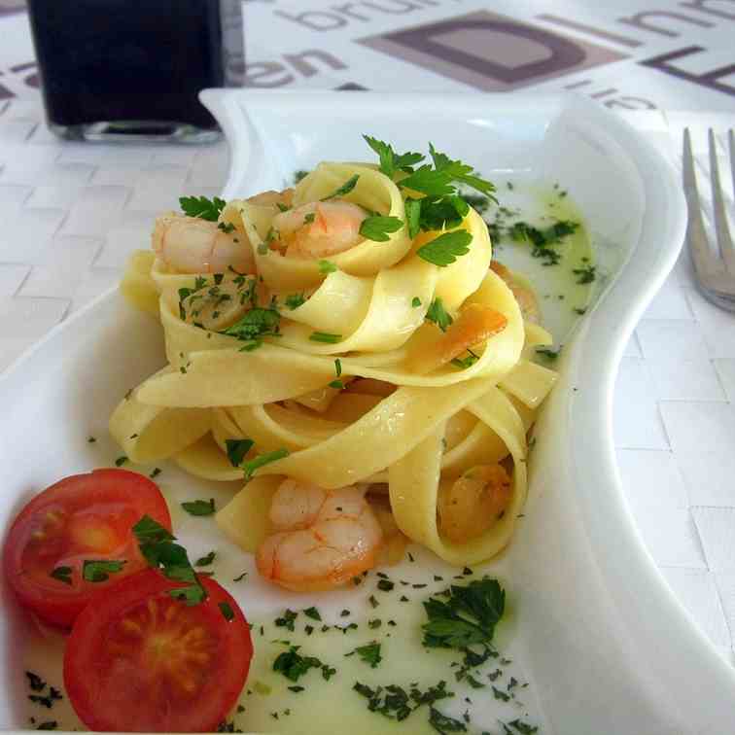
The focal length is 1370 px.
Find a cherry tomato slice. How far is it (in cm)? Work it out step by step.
Pixel: (157, 657)
Edge pixels: (64, 671), (251, 646)
Size in pixels = sqrt((251 - 64)^2 + (671 - 646)^2) = 189 px
True size: about 3.0 cm
Distance = focal length * true size / size in pixels = 1370 * 3.0 / 189 = 21.7 cm
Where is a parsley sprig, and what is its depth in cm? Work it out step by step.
Pixel: (434, 198)
Edge pixels: (368, 135), (465, 254)
Size in pixels = sqrt((465 - 368)^2 + (254 - 135)^2) = 154 px
True size: about 2.9 cm
Distance = focal length * true size / size in pixels = 1370 * 2.9 / 154 = 25.8 cm
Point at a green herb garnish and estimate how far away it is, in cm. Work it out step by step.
Pixel: (168, 559)
Edge pixels: (139, 520), (199, 602)
Size in pixels = sqrt((199 - 139)^2 + (602 - 520)^2) = 102 px
True size: about 1.7 cm
Distance = focal length * true size / size in pixels = 1370 * 1.7 / 102 = 22.8 cm
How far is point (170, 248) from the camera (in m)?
0.274
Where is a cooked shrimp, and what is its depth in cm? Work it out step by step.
Pixel: (318, 537)
Edge pixels: (256, 560), (374, 516)
Size in pixels = sqrt((374 - 256)^2 + (560 - 516)^2) = 126 px
True size: about 2.3 cm
Distance = focal length * true size / size in pixels = 1370 * 2.3 / 126 = 25.0 cm
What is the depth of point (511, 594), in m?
0.248
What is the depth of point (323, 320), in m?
0.258
